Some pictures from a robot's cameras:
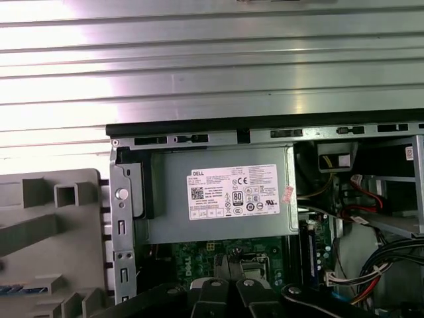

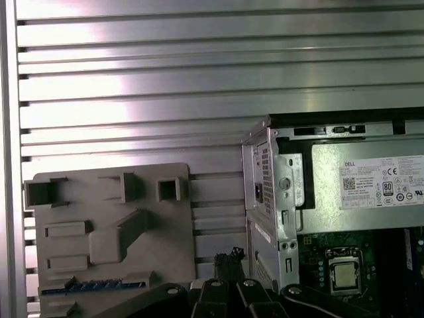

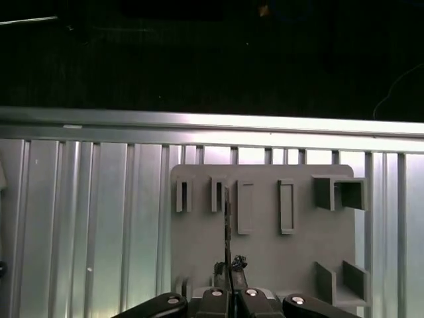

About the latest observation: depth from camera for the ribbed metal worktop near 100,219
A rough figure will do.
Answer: About 30 cm
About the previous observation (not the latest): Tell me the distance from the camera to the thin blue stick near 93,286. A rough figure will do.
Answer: About 35 cm
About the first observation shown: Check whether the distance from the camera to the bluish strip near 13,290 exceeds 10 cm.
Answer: Yes
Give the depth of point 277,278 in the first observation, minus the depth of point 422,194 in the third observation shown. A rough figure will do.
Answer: 6 cm
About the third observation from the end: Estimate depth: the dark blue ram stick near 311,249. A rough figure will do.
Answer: About 35 cm
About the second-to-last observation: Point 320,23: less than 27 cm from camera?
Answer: No
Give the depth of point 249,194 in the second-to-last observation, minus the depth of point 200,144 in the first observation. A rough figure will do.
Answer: 15 cm
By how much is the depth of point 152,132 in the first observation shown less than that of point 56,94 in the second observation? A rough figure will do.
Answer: 16 cm
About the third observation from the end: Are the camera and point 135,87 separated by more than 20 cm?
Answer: Yes
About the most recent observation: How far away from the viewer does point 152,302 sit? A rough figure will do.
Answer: About 11 cm
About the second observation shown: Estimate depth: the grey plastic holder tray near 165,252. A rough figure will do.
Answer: About 37 cm
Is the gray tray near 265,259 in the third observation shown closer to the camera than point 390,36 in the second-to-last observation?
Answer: Yes
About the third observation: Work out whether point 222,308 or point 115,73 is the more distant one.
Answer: Point 115,73
